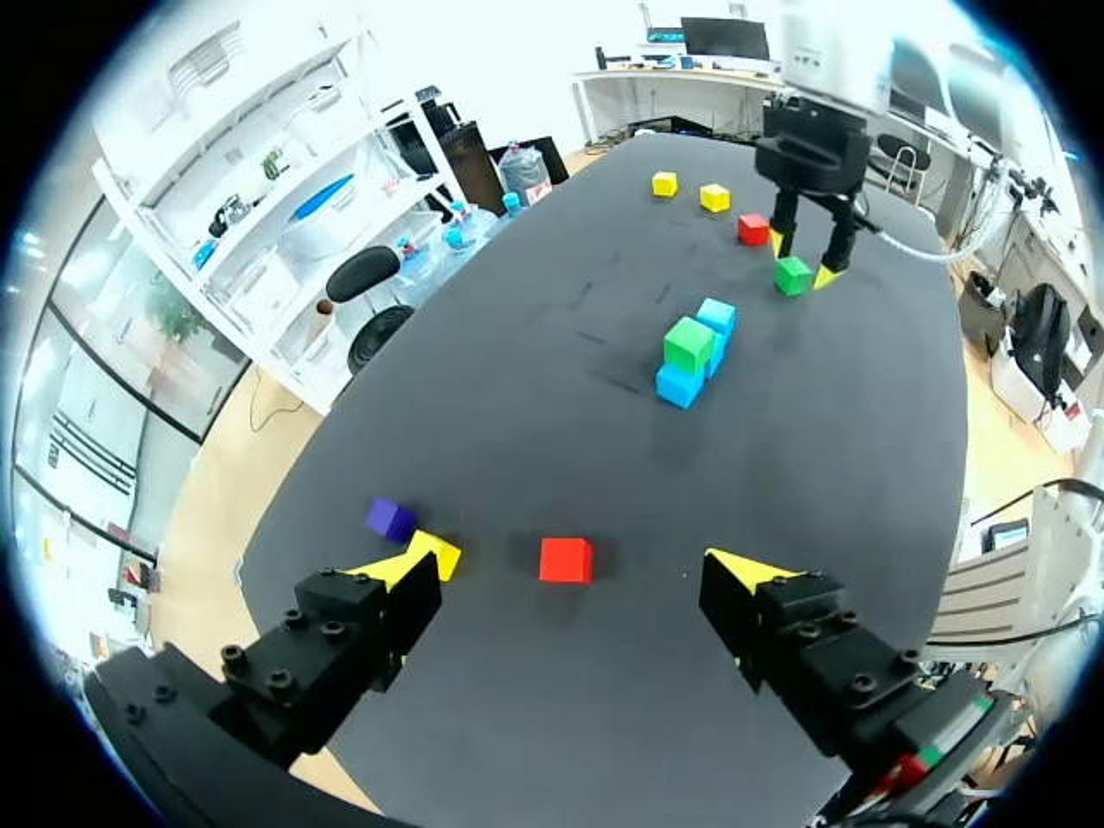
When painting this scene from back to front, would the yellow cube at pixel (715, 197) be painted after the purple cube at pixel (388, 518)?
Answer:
no
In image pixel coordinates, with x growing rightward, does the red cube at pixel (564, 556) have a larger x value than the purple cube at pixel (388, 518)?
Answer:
yes
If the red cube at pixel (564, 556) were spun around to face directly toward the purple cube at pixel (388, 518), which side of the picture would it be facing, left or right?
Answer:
left
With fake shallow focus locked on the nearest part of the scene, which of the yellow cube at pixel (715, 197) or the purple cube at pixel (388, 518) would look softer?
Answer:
the yellow cube
